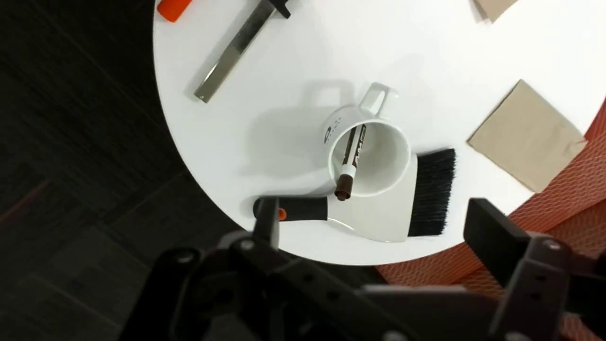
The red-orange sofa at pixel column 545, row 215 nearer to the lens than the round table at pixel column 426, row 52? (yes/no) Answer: No.
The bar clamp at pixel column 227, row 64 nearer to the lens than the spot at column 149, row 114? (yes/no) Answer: Yes.
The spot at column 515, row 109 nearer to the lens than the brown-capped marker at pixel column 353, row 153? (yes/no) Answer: No.
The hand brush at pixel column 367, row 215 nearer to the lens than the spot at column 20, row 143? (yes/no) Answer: Yes.
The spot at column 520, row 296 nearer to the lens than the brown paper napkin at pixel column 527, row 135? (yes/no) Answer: Yes.
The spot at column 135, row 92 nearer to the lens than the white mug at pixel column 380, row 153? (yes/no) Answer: No.
